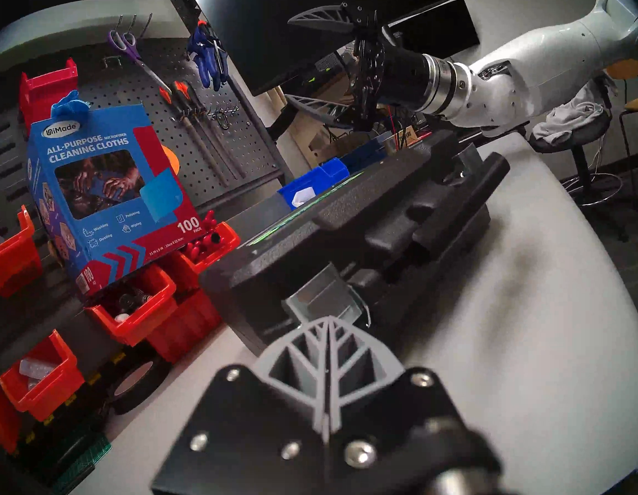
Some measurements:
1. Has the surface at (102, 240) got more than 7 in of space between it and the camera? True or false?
True
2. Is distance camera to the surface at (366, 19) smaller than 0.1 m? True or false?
False
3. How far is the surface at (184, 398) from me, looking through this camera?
294 mm
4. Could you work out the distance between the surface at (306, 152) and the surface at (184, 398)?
1043 mm
